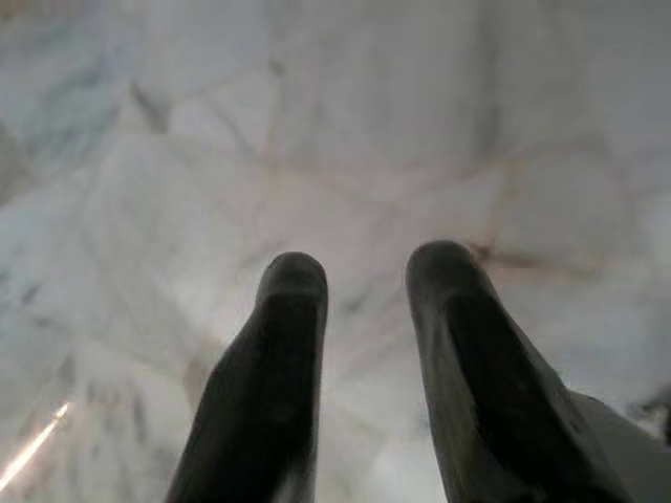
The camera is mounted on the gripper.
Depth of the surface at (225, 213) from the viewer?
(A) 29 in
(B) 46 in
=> (A) 29 in
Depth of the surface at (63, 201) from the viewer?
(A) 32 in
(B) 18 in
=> (A) 32 in
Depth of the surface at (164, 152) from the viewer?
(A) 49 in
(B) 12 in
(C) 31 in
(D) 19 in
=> (C) 31 in
